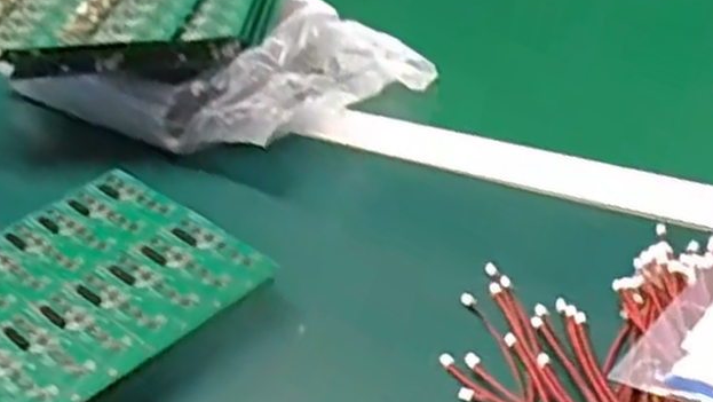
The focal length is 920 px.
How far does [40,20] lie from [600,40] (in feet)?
3.123

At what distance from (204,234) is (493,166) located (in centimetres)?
19.6

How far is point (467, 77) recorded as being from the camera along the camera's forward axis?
142.5 centimetres

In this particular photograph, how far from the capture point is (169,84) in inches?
25.54

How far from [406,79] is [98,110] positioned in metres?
0.228

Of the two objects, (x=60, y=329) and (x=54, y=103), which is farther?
(x=54, y=103)

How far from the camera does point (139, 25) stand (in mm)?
654

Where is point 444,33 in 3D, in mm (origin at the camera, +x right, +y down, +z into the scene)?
(134, -245, 1380)

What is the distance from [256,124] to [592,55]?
3.102ft

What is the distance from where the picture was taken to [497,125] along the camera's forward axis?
4.806ft

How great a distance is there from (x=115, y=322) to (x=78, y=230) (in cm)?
9.7

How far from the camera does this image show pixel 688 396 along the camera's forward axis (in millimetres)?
405

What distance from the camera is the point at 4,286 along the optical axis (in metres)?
0.540

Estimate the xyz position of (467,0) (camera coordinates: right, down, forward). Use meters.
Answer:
(0.166, -0.290, 1.367)

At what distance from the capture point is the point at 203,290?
1.696 ft

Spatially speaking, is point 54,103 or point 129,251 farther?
point 54,103

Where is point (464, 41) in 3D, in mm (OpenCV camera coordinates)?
(165, -236, 1396)

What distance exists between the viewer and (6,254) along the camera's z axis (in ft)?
1.844

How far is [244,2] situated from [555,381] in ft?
1.208

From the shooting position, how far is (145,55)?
0.664m
